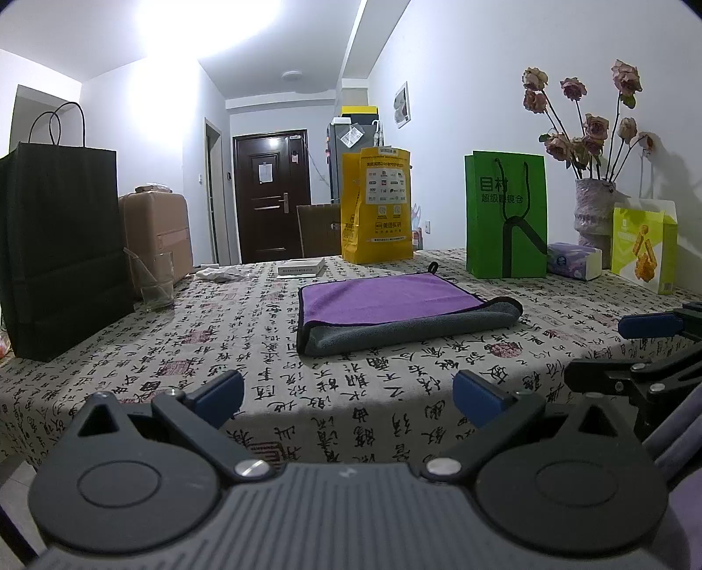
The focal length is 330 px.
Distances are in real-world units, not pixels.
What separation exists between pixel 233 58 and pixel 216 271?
348.2 centimetres

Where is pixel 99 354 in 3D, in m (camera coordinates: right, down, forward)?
(-0.357, 0.088, 0.362)

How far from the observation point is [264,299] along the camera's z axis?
0.599 metres

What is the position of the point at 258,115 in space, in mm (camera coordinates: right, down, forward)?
(-1427, -2787, 4490)

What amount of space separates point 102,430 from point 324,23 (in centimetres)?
352.0

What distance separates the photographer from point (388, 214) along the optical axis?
33.41 inches

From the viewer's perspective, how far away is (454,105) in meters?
1.596

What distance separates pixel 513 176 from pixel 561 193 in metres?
0.539

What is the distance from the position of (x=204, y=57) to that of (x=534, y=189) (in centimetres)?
376.1

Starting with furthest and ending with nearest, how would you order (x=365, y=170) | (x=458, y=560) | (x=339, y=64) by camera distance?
(x=339, y=64) → (x=365, y=170) → (x=458, y=560)

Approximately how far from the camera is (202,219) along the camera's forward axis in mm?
3317

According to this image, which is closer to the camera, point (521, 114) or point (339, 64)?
point (521, 114)

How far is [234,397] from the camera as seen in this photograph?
127 millimetres

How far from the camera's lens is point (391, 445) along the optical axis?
274 millimetres

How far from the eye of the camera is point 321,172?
4.713 metres

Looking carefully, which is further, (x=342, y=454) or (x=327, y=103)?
(x=327, y=103)

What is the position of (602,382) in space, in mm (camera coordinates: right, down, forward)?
(133, 47, 129)

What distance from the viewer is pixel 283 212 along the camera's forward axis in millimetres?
4907

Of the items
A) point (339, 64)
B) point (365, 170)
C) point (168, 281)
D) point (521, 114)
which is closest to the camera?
point (168, 281)

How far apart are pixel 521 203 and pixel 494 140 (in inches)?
36.41

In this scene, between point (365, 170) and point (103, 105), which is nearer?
point (365, 170)

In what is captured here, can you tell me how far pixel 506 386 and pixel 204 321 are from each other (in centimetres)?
43.8

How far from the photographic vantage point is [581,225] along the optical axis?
0.725 meters
